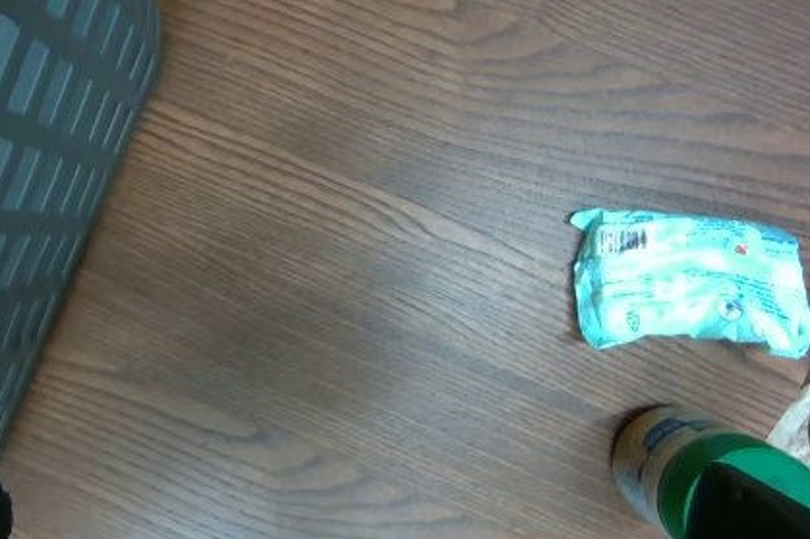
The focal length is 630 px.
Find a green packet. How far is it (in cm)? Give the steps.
Pixel: (694, 277)
Opposite edges: (689, 336), (695, 216)
Span in pixels = √((695 - 689)² + (336 - 216)²) = 120 px
Actual span ≈ 6.6 cm
Distance from the camera = focal length × actual span / span in pixels = 630 × 6.6 / 120 = 34.6 cm
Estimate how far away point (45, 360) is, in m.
0.396
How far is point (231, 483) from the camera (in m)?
0.390
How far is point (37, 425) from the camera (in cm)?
39.8
